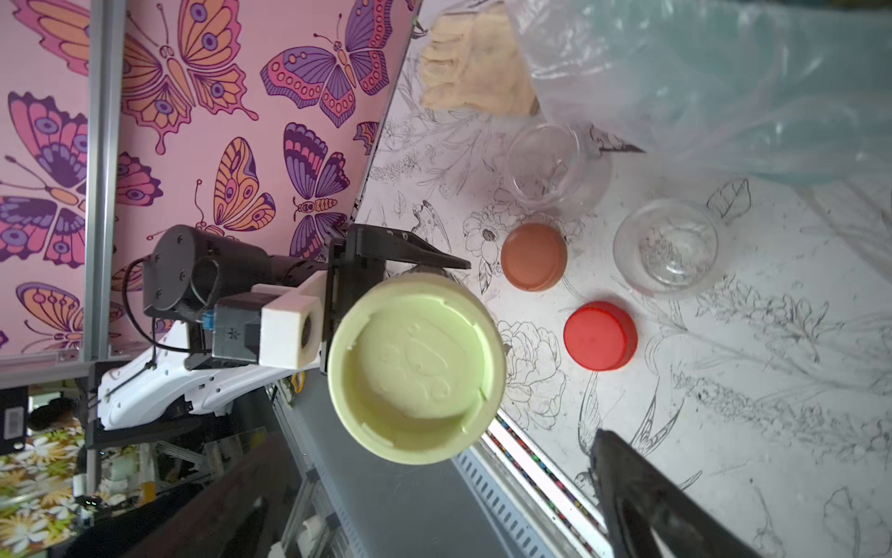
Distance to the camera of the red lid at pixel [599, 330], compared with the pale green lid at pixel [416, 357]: farther.
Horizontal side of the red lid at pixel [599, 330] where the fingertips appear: left
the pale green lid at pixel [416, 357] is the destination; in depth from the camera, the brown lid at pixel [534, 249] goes closer
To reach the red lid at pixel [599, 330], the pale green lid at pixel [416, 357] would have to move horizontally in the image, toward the right.
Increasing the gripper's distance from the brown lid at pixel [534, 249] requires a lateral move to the left.
